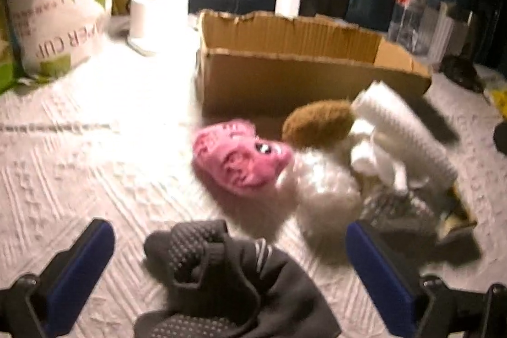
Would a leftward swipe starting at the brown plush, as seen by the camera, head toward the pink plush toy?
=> yes
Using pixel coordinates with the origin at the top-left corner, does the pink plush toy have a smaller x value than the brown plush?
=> yes
